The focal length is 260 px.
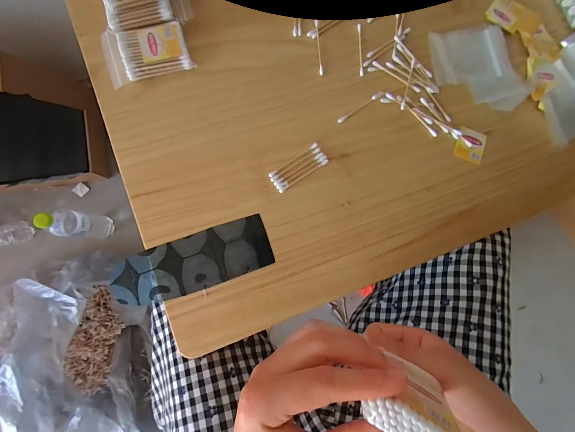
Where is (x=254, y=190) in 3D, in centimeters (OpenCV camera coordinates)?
(-3.9, -2.9, 30.8)

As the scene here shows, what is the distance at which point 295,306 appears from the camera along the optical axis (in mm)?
296

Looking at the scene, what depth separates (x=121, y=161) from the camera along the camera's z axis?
294 mm

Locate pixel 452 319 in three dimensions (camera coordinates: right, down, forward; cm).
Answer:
(20.5, 12.9, 32.6)

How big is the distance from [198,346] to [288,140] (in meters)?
0.26

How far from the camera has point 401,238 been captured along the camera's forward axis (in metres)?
0.32

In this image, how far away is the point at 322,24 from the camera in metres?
0.33

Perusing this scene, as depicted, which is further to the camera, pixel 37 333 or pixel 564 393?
pixel 564 393

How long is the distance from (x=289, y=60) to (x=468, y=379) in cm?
36.7

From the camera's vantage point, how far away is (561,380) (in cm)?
123.4

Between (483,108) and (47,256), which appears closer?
(483,108)

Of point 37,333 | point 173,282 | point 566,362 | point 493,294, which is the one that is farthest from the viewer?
point 566,362

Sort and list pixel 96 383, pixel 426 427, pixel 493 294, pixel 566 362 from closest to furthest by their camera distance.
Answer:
pixel 426 427 → pixel 493 294 → pixel 96 383 → pixel 566 362

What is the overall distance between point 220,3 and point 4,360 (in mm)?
766

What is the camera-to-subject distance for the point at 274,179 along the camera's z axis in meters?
0.31

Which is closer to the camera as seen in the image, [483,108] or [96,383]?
[483,108]

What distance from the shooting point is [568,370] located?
3.974ft

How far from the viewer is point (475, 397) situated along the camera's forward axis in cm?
18.3

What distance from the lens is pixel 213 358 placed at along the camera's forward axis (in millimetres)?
306

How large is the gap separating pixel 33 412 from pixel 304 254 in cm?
75.9

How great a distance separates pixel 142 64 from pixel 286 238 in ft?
0.83

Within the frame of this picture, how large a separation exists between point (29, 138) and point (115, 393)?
681mm

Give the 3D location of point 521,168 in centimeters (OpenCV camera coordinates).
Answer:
(32.2, -6.4, 36.0)
